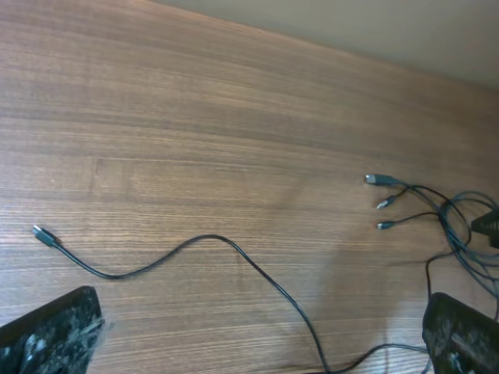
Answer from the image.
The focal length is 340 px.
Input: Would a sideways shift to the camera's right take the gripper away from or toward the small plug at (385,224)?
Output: toward
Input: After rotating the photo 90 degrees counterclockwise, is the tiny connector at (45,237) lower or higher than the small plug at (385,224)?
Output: lower
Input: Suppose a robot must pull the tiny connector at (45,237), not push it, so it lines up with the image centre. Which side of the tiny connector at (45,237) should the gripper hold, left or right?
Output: right
